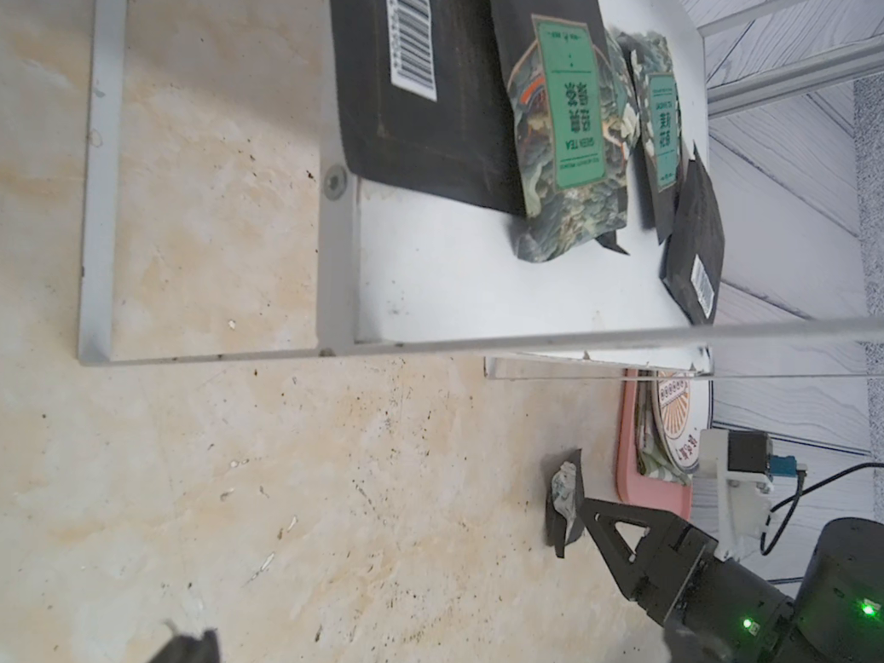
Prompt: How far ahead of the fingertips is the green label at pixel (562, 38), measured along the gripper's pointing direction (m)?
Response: 0.142 m.

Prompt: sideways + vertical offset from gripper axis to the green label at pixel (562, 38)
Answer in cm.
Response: Right 4.6 cm, up 8.2 cm.

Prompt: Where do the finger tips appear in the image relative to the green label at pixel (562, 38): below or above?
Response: Below.

